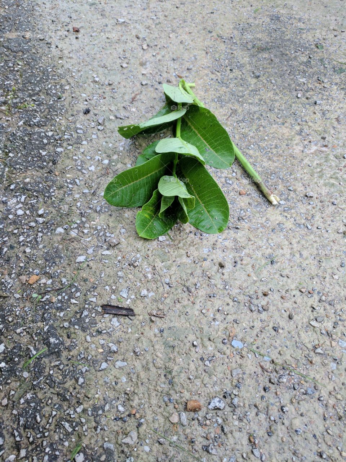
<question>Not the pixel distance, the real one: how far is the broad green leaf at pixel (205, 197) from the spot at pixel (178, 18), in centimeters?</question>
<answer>Straight line: 50.6 cm.</answer>
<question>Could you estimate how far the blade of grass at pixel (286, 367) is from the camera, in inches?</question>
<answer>I'd say 24.0 in.</answer>
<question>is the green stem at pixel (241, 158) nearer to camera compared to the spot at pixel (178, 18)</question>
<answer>Yes.</answer>
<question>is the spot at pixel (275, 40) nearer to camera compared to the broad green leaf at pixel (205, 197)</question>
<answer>No.</answer>
